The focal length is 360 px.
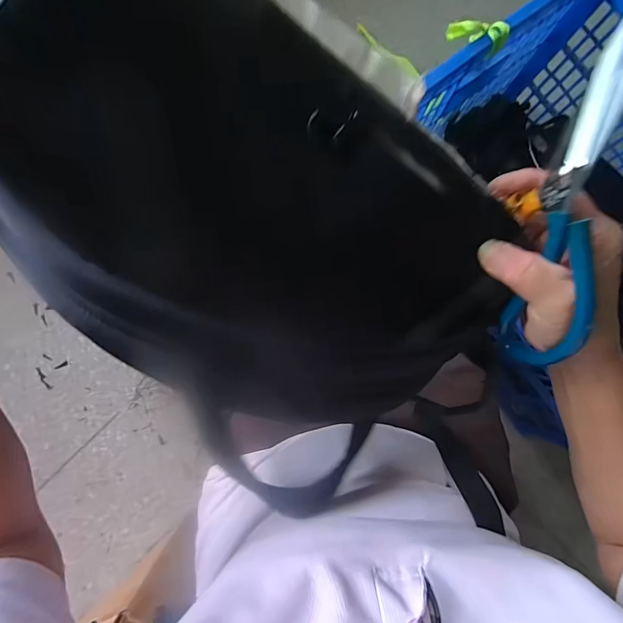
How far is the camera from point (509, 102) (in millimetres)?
996

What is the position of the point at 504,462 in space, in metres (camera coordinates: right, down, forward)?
(0.258, 0.200, 0.465)

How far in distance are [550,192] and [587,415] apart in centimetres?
16.7

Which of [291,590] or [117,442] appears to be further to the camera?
[117,442]

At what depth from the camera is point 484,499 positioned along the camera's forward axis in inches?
12.35

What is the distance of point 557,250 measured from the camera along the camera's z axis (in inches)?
7.61

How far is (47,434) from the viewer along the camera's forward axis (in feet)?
3.27

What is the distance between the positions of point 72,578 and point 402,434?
3.391 ft

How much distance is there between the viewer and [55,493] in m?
0.97

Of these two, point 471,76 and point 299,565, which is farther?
point 471,76

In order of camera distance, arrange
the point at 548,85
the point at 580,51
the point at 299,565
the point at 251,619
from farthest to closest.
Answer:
the point at 548,85
the point at 580,51
the point at 299,565
the point at 251,619

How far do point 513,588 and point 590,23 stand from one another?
3.601 ft

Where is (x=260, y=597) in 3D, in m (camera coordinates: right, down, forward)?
(-0.027, 0.161, 0.205)

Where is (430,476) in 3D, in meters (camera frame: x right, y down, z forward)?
(0.121, 0.166, 0.355)

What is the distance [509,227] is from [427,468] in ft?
0.86

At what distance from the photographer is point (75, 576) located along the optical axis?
3.138ft

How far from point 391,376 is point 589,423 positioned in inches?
5.68

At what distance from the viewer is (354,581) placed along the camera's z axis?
8.63 inches

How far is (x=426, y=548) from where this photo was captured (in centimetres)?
24.1

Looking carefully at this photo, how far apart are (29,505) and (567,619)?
1.100 feet

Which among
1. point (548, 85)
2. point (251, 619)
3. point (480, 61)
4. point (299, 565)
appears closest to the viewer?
point (251, 619)

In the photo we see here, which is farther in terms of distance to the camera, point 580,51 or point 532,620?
point 580,51

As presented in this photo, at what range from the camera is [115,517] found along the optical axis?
97.1 cm
